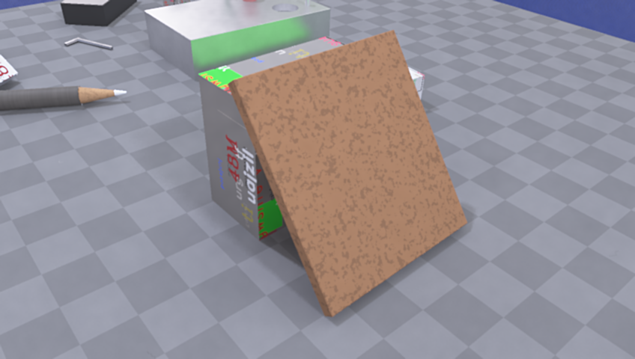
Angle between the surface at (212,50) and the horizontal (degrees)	90
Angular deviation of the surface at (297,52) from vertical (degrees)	90
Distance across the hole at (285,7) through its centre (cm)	3
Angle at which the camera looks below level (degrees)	35
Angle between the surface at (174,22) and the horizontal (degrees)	0
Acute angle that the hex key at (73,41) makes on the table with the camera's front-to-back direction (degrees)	65
